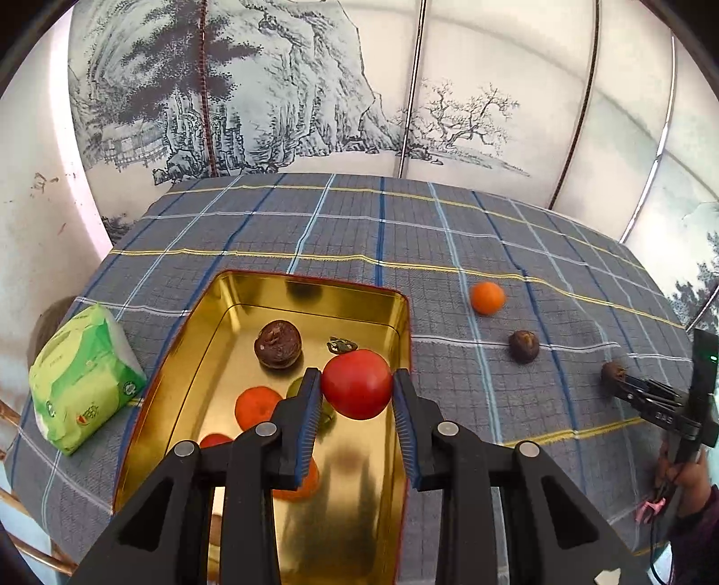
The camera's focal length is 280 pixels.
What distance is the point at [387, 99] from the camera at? about 51.8 centimetres
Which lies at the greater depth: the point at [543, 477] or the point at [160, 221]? the point at [160, 221]
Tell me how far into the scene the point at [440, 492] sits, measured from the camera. about 16.5 centimetres
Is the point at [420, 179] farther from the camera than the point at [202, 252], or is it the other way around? the point at [420, 179]
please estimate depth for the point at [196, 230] about 37.1 centimetres
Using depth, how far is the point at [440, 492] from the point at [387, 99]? about 71.9 centimetres
